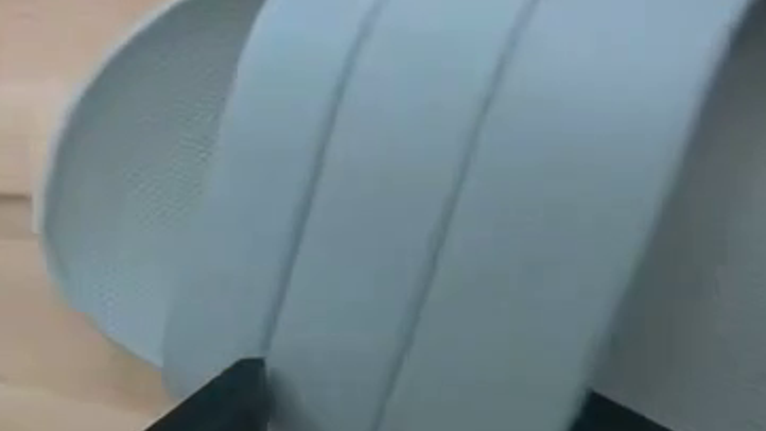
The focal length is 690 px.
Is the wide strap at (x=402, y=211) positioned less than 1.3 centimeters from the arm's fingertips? no
